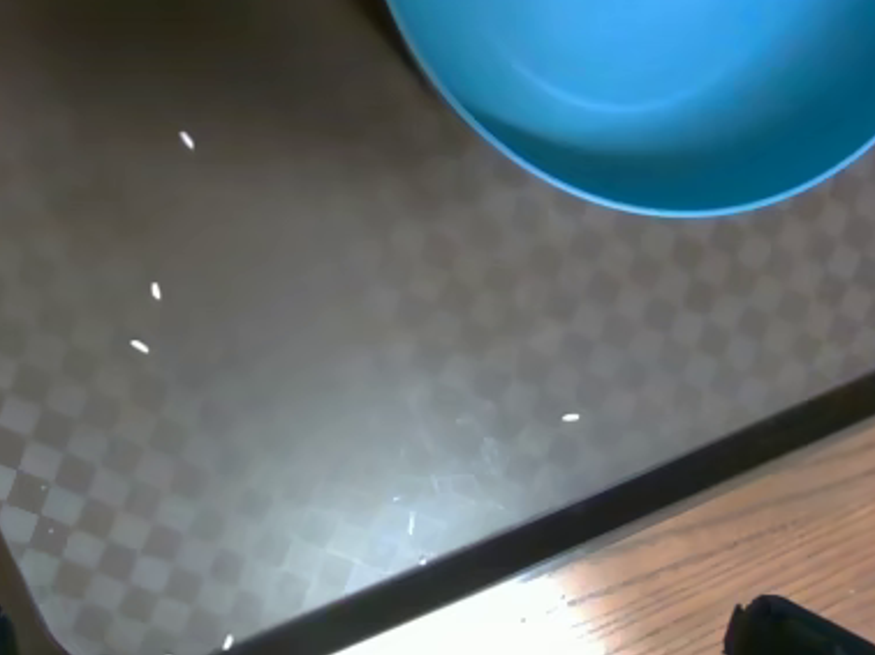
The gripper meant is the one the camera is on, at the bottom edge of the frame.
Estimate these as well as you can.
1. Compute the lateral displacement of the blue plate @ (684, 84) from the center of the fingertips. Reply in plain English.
Approximately 11.6 centimetres right.
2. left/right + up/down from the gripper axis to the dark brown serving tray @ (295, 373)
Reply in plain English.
It's 2.7 centimetres left and 4.8 centimetres down in the gripper's frame.
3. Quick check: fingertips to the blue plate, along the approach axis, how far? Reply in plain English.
Close to 22.5 centimetres.
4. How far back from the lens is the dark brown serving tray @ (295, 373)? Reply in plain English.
27.2 centimetres from the camera.
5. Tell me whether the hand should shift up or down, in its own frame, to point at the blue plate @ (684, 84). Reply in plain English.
In the gripper's own frame, the vertical direction toward the blue plate @ (684, 84) is up.
